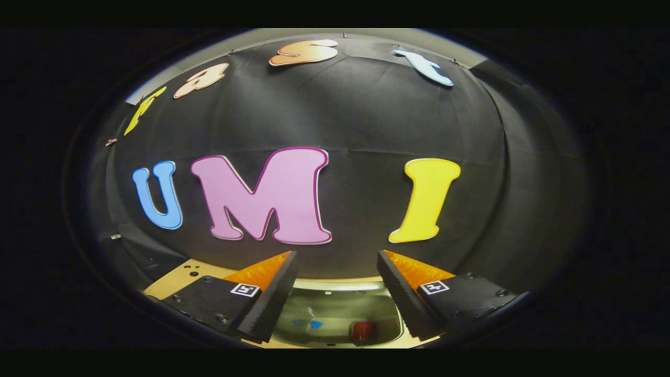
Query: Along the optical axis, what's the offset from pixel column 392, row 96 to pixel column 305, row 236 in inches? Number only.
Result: 5.0
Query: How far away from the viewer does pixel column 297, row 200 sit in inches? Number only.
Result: 12.9
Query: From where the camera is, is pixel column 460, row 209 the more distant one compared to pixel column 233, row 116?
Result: yes
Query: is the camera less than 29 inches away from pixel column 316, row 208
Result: yes
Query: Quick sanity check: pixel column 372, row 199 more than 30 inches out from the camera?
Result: no
